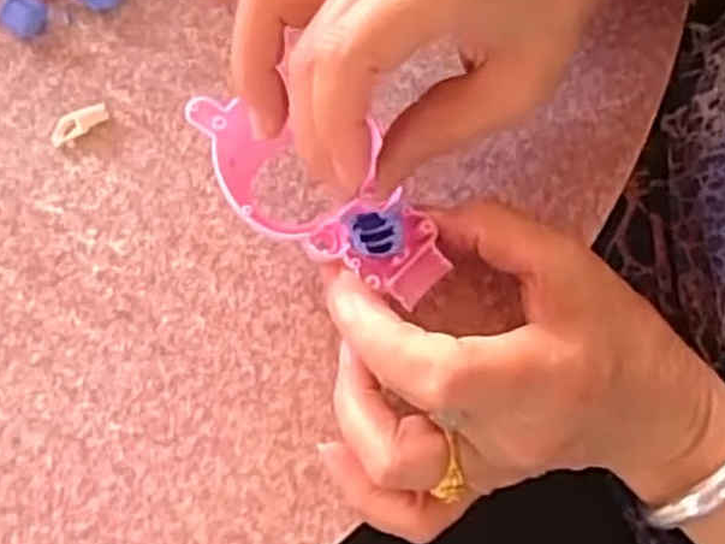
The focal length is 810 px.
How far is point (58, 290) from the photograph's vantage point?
0.31m

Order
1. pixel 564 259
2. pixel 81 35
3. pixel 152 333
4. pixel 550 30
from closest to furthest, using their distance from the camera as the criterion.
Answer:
pixel 550 30
pixel 564 259
pixel 152 333
pixel 81 35

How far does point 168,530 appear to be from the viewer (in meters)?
0.28

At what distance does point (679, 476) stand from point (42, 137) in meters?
0.28

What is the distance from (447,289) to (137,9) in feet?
0.62

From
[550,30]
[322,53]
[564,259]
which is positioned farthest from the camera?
[564,259]

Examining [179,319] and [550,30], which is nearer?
[550,30]

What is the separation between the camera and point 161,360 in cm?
30.1

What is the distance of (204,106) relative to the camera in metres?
0.28

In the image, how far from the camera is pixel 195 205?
1.049 feet

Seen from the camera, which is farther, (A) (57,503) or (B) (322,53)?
(A) (57,503)

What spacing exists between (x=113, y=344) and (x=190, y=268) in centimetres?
3.9

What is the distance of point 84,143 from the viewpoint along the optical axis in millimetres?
327

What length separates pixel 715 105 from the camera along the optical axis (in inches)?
12.33

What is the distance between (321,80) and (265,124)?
0.140 ft

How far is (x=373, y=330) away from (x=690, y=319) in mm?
159

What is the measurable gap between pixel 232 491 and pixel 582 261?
144 millimetres

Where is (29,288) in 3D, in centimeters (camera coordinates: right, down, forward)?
(-12.7, 0.6, 30.9)

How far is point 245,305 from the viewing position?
1.008ft

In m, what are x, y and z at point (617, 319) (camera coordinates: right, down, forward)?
(0.086, 0.015, 0.277)

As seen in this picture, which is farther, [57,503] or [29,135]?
[29,135]

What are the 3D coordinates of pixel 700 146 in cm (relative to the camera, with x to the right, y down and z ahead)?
(13.4, -5.0, 31.8)

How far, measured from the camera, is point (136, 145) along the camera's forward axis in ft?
1.07
